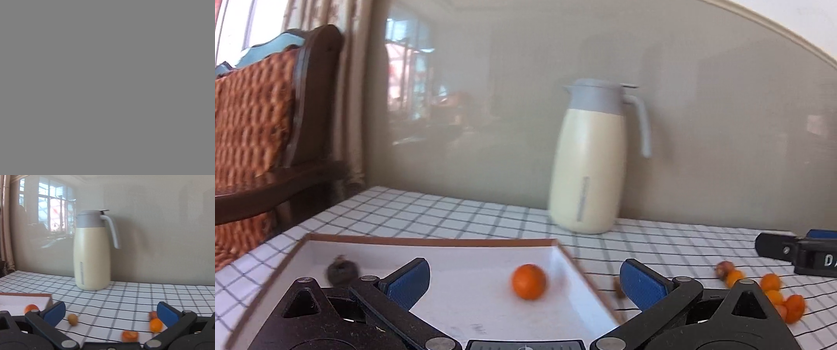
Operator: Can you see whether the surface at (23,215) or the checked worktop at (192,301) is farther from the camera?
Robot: The more distant is the surface at (23,215).
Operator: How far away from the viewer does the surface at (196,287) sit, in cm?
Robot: Roughly 48.8 centimetres.
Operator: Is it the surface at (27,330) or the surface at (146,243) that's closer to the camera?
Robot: The surface at (27,330) is in front.
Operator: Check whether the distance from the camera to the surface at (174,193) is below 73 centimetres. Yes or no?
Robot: yes
